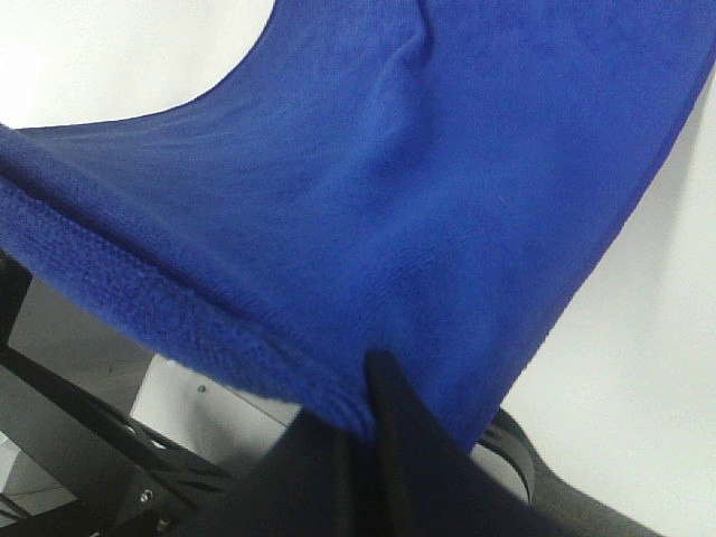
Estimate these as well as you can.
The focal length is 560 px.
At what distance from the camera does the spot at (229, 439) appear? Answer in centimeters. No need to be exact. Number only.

56

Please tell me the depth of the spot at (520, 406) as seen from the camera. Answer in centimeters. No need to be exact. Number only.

39

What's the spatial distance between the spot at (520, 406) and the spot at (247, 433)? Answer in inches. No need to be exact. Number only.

11

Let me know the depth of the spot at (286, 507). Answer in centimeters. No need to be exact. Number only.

7

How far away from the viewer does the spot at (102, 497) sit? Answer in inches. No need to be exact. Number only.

18

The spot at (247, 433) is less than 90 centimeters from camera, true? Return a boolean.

true

